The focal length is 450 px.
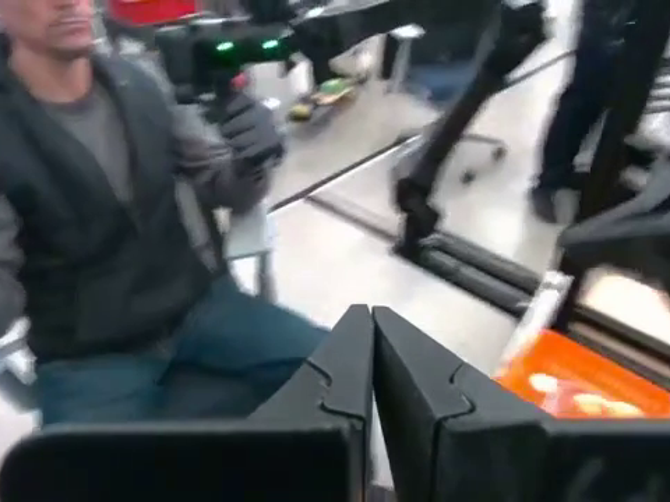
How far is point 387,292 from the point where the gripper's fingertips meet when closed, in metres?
1.856

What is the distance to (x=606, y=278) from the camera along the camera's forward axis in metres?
0.697

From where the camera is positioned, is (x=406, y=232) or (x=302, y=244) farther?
(x=302, y=244)

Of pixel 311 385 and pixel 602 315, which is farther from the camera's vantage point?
pixel 602 315

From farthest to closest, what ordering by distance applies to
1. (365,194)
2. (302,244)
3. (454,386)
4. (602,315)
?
(365,194), (302,244), (602,315), (454,386)

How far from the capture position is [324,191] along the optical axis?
2707 millimetres

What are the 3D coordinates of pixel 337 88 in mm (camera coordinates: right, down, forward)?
(18, -1356, 3759)

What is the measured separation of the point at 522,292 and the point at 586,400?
19.6 cm

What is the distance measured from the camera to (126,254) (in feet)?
2.507

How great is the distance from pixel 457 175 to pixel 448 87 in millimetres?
512

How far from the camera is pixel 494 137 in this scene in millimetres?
3128

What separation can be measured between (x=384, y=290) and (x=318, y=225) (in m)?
0.626

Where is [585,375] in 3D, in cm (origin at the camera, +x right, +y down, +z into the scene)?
(29.3, 14.6, 52.8)

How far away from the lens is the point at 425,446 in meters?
0.065

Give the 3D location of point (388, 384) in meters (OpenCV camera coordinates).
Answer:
(0.010, 0.024, 0.083)

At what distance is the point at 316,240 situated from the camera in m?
2.301

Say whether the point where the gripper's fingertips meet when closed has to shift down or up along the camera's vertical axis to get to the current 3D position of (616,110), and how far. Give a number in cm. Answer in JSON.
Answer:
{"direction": "up", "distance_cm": 15.7}

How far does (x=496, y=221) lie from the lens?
231.3 cm

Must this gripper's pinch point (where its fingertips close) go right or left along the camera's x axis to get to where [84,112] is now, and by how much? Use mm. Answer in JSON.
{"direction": "left", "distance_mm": 390}

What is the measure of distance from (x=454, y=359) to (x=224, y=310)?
875mm

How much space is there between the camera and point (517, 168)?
2.763 meters

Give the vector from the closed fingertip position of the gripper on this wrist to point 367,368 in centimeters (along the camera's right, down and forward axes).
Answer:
(-0.4, 0.1, -3.6)

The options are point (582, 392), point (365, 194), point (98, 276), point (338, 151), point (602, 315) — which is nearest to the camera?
point (582, 392)

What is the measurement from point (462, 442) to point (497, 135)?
3408mm

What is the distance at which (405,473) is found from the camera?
76 millimetres

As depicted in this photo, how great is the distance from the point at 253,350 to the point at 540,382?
52.2cm

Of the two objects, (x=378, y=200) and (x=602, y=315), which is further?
(x=378, y=200)
